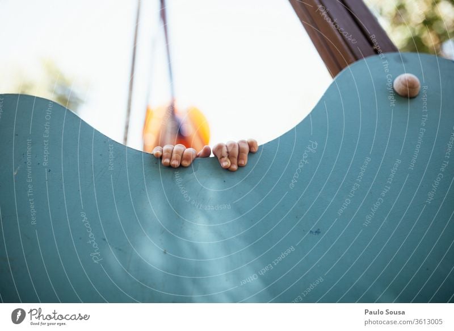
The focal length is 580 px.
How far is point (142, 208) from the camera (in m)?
0.893
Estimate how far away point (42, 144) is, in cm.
89.6
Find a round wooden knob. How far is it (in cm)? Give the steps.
Pixel: (407, 85)
Endpoints: (394, 82), (419, 89)
Span in pixels = sqrt((419 - 394)^2 + (89 - 82)^2) = 26 px
Actual span ≈ 4.3 cm
Depth = focal length * actual span / span in pixels = 580 * 4.3 / 26 = 95.9 cm
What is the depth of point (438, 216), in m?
0.911
